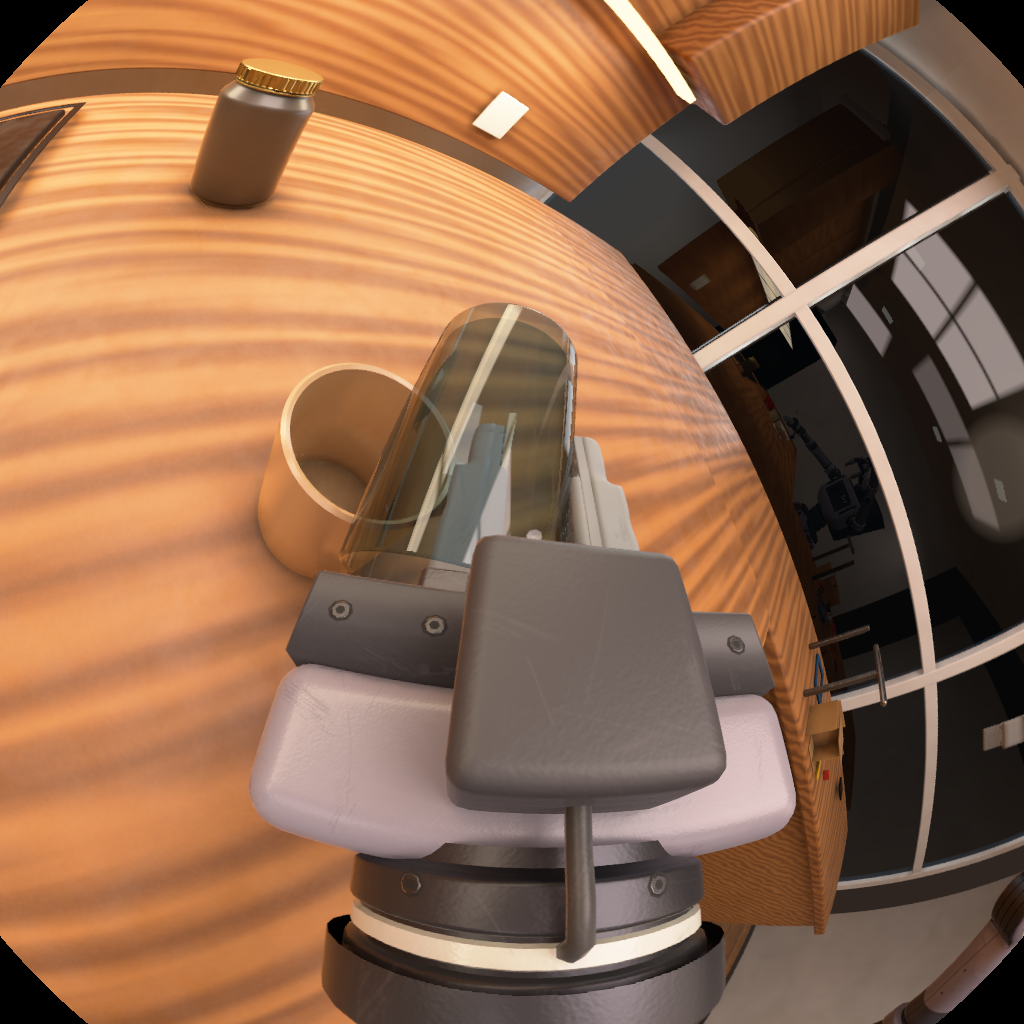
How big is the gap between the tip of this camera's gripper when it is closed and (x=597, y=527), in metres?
0.055

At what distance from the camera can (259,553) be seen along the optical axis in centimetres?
19.7

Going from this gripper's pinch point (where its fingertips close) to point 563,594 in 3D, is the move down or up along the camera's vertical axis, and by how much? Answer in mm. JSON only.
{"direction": "down", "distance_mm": 31}

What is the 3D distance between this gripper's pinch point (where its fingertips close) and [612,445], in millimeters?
392

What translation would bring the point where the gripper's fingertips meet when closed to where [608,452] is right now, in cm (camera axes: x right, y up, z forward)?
(11.7, 5.7, 34.8)

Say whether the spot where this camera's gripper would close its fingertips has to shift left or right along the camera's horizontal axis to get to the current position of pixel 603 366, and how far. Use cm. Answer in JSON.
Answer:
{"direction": "right", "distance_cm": 14.3}

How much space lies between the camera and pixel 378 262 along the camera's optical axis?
361mm

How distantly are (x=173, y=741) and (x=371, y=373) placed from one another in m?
0.215

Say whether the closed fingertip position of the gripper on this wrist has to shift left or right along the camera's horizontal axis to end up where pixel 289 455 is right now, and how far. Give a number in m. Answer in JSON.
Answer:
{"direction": "left", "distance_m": 0.093}

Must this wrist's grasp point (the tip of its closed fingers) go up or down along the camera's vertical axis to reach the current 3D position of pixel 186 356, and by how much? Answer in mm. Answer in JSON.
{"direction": "up", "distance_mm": 86}

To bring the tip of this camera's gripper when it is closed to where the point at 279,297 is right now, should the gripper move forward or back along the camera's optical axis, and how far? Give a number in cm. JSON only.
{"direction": "forward", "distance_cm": 10.7}

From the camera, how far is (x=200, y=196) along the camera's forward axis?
0.221 metres

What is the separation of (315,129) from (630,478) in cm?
78.8

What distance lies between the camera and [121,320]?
163 mm

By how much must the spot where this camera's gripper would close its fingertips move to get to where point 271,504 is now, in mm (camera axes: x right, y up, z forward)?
(-122, -17, 9)

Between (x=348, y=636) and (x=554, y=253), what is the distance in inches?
35.81

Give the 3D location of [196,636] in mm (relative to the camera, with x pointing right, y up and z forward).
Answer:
(-164, -65, 156)

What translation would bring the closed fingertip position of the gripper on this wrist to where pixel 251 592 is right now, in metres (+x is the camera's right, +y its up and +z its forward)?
(-0.152, -0.065, 0.029)

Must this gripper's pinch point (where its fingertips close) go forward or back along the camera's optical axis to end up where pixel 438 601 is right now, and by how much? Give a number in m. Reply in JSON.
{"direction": "back", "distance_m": 0.084}

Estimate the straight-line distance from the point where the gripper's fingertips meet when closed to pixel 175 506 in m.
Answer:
0.199
